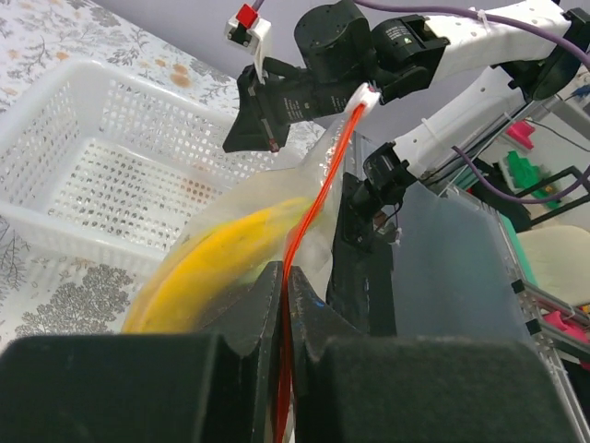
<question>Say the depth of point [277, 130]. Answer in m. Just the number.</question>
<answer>0.454</answer>
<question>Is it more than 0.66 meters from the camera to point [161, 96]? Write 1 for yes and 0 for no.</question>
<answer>0</answer>
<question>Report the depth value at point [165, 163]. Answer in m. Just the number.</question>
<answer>0.551</answer>
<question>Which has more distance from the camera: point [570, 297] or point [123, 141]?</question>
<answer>point [570, 297]</answer>
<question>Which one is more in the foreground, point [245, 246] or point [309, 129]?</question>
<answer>point [245, 246]</answer>
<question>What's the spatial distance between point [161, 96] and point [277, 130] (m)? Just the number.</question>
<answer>0.155</answer>
